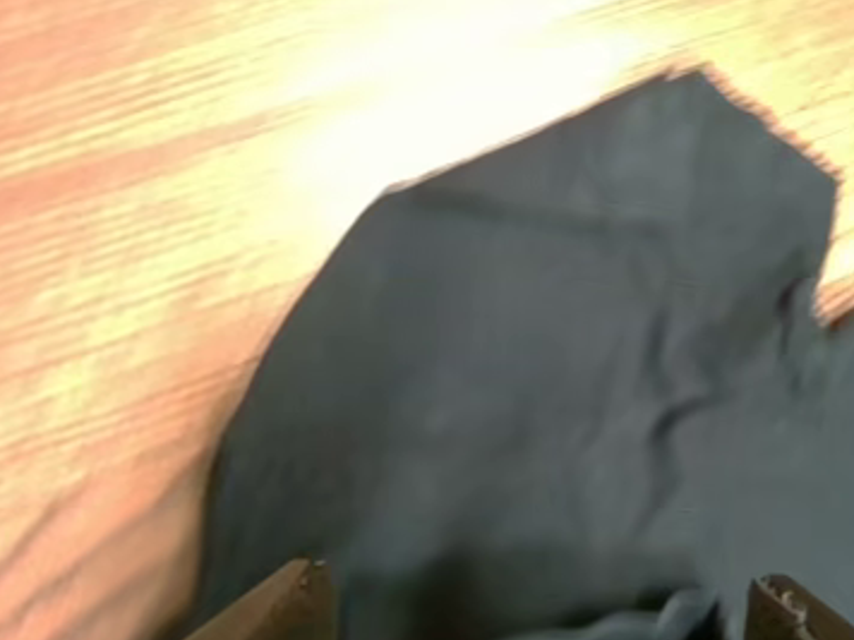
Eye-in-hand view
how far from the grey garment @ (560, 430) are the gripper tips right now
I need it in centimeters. 15.7 cm
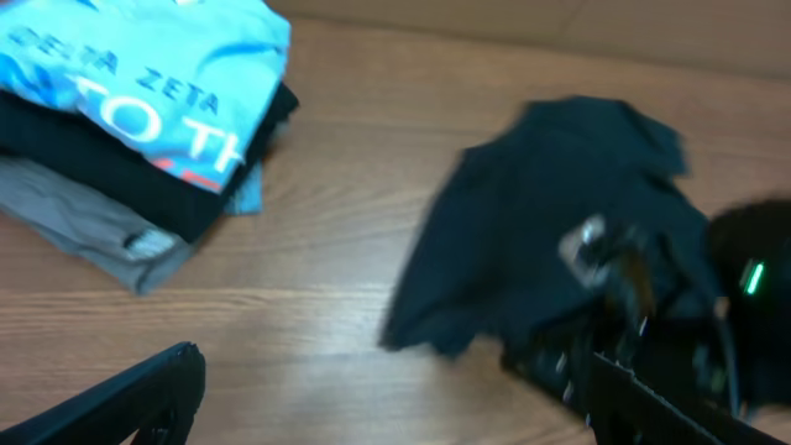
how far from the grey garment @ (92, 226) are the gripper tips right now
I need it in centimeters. 35.4 cm
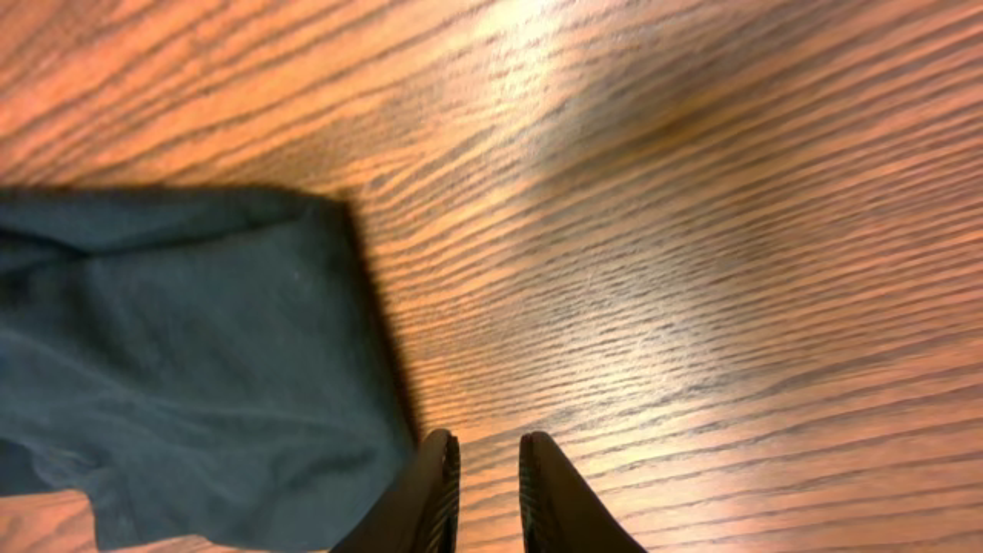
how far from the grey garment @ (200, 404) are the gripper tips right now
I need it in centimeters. 14.8 cm
